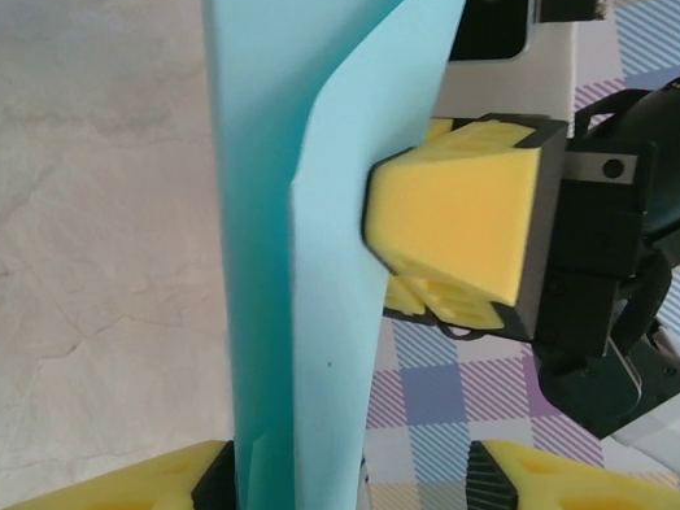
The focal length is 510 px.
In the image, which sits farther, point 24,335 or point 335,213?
point 24,335

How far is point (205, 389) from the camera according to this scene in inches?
15.50

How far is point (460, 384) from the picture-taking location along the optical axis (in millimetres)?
727

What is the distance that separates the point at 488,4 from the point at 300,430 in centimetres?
13.8

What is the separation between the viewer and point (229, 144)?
0.08 metres

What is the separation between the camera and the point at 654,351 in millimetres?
242

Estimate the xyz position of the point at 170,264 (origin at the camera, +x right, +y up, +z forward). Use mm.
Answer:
(-124, -7, 376)

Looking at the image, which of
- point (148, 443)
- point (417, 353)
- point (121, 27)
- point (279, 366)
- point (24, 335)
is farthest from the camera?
point (417, 353)

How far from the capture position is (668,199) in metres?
0.20

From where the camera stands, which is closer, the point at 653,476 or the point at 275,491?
the point at 275,491

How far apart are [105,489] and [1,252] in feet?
0.72

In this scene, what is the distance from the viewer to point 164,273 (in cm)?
36.7

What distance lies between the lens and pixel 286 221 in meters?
0.08

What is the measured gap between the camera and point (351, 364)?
91mm

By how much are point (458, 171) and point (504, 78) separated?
8.2 centimetres

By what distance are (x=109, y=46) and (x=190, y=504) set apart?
0.36 metres

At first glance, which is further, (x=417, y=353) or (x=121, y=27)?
(x=417, y=353)

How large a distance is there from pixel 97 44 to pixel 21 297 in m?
0.18

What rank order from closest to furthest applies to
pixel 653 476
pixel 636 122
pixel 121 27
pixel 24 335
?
pixel 636 122 → pixel 24 335 → pixel 121 27 → pixel 653 476

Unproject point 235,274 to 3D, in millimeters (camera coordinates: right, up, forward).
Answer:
(-15, -3, 74)

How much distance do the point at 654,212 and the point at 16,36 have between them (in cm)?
32.5

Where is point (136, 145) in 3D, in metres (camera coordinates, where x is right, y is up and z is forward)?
(-0.141, 0.076, 0.359)

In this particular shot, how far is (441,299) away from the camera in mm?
127
